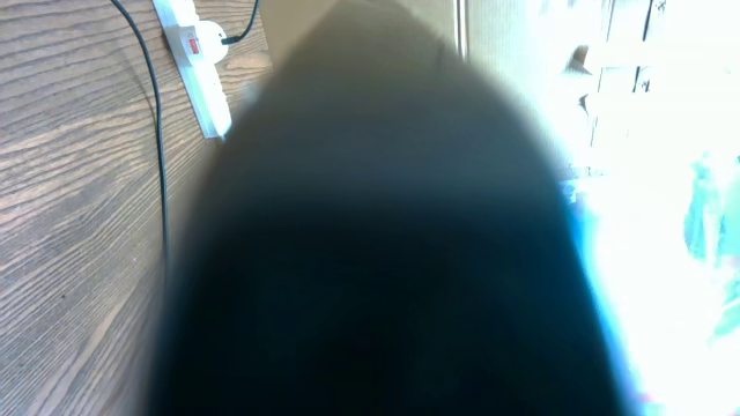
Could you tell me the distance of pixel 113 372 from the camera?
0.345 metres

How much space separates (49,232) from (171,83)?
254 mm

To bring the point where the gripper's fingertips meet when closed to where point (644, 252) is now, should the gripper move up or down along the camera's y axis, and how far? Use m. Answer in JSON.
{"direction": "down", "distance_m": 0.095}

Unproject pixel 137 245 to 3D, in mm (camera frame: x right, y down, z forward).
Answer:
(-245, 38, 390)

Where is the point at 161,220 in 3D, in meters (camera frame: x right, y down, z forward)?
(-0.242, 0.013, 0.431)

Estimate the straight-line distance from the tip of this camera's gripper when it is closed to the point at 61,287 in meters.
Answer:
0.327

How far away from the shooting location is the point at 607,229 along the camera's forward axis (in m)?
1.066

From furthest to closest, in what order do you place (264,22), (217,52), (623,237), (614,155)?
1. (623,237)
2. (614,155)
3. (264,22)
4. (217,52)

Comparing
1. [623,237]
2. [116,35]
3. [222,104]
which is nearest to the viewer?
[116,35]

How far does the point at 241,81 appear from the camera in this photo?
0.687 meters

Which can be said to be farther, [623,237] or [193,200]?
[623,237]

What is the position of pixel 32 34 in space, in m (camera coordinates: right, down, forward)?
(-0.274, -0.142, 0.302)

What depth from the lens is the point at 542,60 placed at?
0.854 m

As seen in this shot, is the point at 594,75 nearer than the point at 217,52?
No

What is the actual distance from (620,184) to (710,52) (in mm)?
341

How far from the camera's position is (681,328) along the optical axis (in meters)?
1.232

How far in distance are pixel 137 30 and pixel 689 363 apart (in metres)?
1.799

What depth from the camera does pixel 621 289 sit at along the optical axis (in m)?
1.170

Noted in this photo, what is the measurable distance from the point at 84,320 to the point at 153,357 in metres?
0.097

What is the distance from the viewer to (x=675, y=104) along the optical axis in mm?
891

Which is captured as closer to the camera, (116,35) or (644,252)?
(116,35)

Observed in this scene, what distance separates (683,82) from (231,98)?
39.32 inches

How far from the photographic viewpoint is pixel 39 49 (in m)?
0.306

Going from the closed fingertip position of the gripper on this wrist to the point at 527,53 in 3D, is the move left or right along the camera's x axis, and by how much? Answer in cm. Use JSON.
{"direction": "right", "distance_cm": 35.7}

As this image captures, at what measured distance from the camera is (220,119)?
0.550 meters

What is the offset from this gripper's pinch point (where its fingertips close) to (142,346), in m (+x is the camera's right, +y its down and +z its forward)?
(-0.234, 0.108, 0.288)

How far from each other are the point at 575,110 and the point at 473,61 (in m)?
0.282
